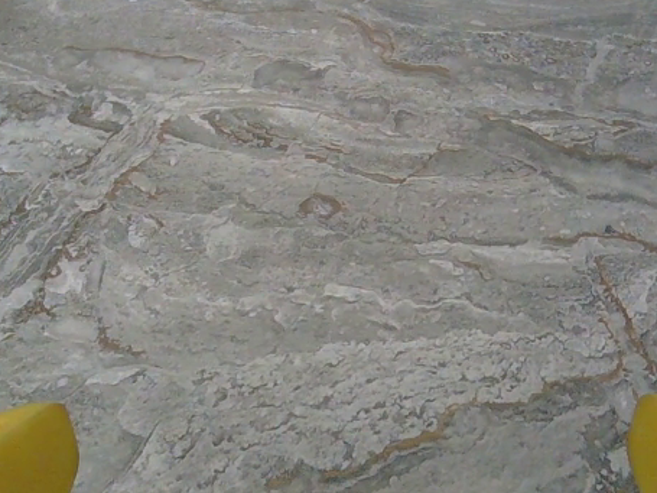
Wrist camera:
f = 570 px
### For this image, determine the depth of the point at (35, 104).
23.7 cm

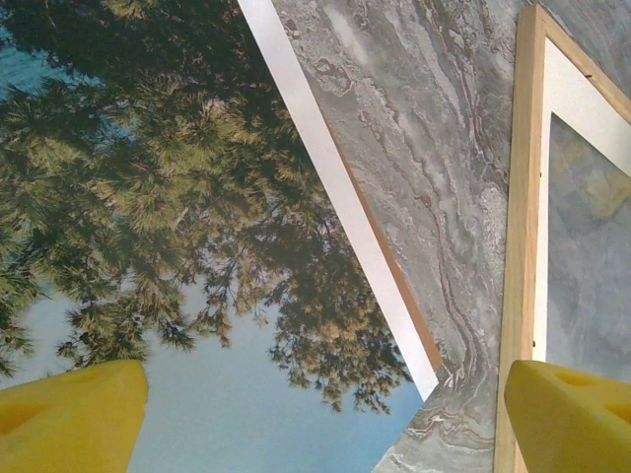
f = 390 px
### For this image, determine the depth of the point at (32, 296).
11.5 cm

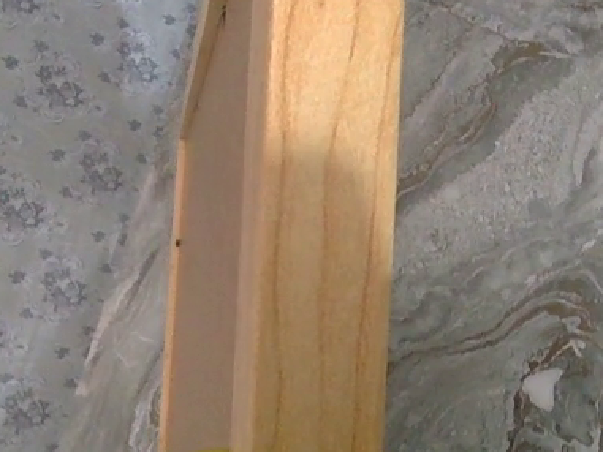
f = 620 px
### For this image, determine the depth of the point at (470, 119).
39.1 cm

